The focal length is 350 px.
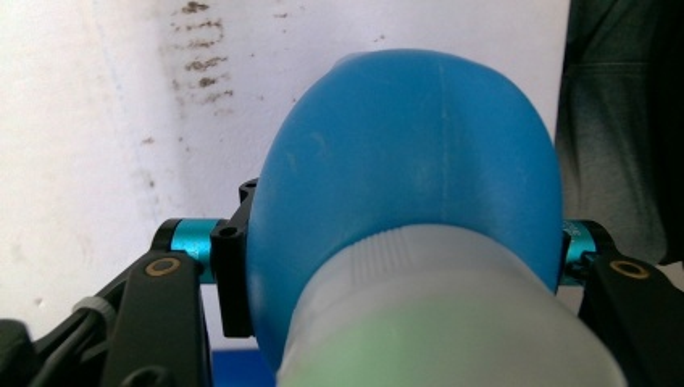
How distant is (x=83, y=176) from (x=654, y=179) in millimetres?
507

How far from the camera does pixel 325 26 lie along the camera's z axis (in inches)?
8.81

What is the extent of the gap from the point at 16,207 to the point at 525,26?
0.38 m

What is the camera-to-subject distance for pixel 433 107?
0.09 metres

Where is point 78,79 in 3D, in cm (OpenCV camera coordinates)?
(-17.6, -7.6, 23.1)

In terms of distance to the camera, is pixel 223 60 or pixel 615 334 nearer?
pixel 615 334

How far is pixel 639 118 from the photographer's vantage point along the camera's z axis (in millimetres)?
345

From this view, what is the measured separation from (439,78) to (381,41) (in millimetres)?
152

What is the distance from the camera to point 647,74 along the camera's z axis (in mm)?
336

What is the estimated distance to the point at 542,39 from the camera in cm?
22.9

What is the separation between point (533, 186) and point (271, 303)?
74 millimetres

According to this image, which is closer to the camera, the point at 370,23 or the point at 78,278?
the point at 370,23

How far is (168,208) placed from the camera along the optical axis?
26.0cm

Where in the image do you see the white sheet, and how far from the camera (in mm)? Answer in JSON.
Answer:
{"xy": [97, 121], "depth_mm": 240}

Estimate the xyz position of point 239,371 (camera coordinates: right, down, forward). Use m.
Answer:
(-0.082, 0.143, 0.279)

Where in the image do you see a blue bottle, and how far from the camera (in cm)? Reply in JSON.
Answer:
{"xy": [404, 176], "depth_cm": 8.6}

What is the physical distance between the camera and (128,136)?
24.3 centimetres

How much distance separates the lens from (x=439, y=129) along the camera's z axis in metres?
0.09
